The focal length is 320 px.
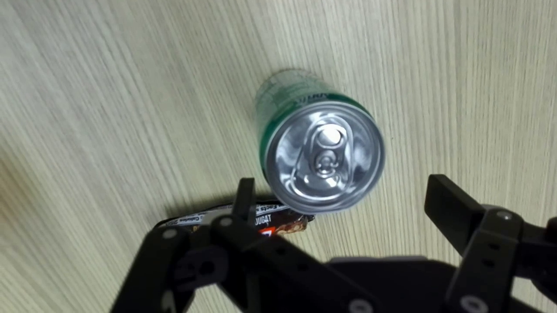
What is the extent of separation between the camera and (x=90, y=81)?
21.3 centimetres

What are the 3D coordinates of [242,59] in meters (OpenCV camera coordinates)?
(-0.026, -0.067, 0.218)

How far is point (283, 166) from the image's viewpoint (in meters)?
0.14

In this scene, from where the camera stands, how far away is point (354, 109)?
133mm

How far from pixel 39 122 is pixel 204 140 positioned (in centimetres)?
11.1

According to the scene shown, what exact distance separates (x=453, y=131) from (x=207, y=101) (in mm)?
196

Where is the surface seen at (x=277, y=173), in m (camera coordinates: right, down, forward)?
(-0.001, 0.007, 0.140)

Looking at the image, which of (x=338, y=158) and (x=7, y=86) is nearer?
(x=338, y=158)

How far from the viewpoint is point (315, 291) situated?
75mm

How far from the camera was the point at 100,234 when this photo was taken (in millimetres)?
261

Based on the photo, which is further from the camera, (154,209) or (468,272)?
(154,209)

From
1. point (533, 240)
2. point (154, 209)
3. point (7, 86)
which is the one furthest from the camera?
point (154, 209)

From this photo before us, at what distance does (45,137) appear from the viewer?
22.5 centimetres

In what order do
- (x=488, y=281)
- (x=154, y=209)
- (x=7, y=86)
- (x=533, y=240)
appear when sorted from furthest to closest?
1. (x=154, y=209)
2. (x=7, y=86)
3. (x=533, y=240)
4. (x=488, y=281)

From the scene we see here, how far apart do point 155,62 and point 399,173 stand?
208 millimetres

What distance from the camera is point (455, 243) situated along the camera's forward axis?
135 mm

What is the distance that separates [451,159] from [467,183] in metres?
0.03

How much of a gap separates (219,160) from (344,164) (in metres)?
0.13

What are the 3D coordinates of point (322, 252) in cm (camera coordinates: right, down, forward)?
(3.8, 8.8, 29.5)

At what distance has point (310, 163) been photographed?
13.8 centimetres

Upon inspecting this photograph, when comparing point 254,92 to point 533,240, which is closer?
point 533,240

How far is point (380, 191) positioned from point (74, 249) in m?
0.26

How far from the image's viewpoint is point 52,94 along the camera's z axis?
0.703 feet
